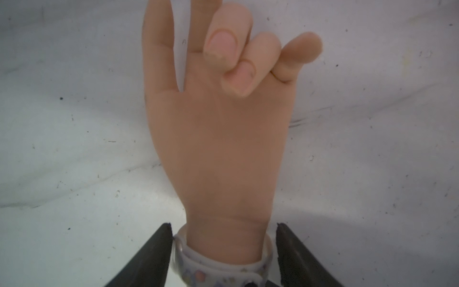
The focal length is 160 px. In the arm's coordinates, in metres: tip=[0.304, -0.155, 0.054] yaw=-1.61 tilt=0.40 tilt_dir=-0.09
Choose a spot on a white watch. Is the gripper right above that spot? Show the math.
White watch: at (218, 272)
Where the gripper would land: (225, 232)
Gap right in the picture ≈ -0.005 m
Gap up in the picture ≈ -0.012 m
Picture right, in the arm's axes = (cos(yaw), sin(yaw)) = (cos(-1.61), sin(-1.61)) = (-0.039, -0.999)
Picture up, in the arm's axes = (-sin(yaw), cos(yaw)) = (0.999, -0.039)
Move = gap right × picture right + gap up × picture up = -0.005 × (-0.039, -0.999) + (-0.012) × (0.999, -0.039) = (-0.012, 0.005) m
Goal = tip + move = (0.304, -0.155) + (-0.012, 0.005) = (0.292, -0.150) m
Distance to move = √((-0.012)² + 0.005²) = 0.013 m
Lined up (within 0.02 m)? 0.013 < 0.02, so yes
